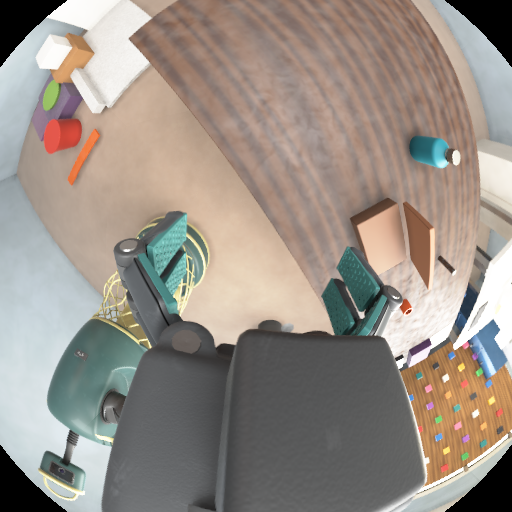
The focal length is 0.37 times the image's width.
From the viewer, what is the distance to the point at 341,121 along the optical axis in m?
0.297

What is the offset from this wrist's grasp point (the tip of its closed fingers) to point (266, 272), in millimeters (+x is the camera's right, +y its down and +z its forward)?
(74, 122, 1305)

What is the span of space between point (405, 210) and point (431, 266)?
0.137 m

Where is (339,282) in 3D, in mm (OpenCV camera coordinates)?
(65, 21, 138)

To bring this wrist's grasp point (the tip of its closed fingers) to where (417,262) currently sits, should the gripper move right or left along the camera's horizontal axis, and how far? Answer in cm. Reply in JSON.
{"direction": "right", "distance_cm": 39.4}

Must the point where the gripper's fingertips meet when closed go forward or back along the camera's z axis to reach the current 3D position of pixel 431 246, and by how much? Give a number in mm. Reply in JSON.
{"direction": "forward", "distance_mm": 119}

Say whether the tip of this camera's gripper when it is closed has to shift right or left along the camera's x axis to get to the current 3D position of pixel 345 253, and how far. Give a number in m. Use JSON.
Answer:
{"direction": "right", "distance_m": 0.059}

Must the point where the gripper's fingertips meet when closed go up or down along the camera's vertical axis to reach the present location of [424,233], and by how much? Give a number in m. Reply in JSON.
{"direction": "up", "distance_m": 0.046}

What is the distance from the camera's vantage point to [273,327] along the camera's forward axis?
1.670 m

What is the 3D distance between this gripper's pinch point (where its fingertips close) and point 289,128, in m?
0.318

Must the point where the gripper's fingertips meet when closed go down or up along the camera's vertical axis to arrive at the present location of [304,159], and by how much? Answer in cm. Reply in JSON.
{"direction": "up", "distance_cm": 20.1}

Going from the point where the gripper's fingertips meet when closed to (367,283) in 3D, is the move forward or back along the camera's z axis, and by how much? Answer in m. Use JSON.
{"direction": "back", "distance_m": 0.039}

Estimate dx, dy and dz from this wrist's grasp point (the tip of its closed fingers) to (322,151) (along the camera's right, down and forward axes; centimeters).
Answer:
(13.2, -21.8, 20.2)

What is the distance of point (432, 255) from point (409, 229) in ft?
0.341

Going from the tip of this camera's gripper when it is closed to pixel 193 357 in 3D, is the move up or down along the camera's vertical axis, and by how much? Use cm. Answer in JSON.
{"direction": "down", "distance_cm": 2.3}

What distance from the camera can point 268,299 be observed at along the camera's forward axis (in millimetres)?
1598

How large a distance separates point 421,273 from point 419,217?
16.2cm

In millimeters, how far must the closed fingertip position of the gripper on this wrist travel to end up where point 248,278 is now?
1354

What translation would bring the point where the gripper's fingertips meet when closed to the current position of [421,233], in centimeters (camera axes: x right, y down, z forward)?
(32.7, -4.8, 14.6)

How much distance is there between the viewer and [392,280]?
1.699 ft
